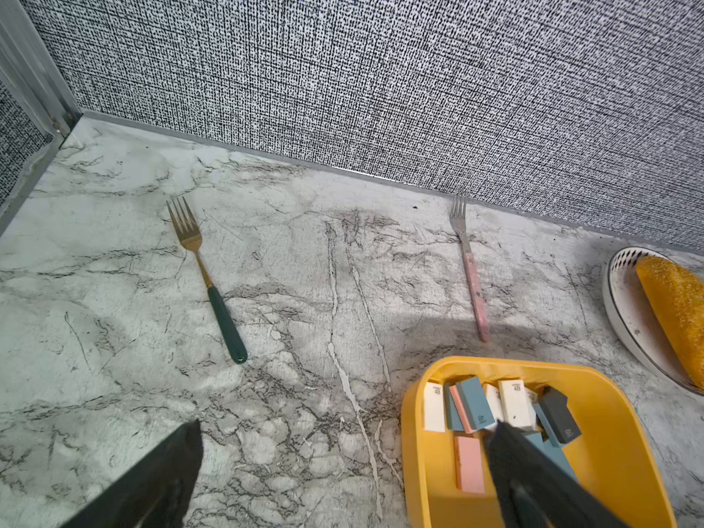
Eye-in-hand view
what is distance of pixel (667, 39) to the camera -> 33.0 centimetres.
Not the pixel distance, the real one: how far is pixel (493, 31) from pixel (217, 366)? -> 43.5 centimetres.
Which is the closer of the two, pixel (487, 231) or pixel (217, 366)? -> Pixel (217, 366).
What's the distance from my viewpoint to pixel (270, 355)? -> 29.8 centimetres.
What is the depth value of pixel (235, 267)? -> 32.9 centimetres.
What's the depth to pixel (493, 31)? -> 32.7 centimetres.
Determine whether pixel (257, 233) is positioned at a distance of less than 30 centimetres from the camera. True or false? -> False.
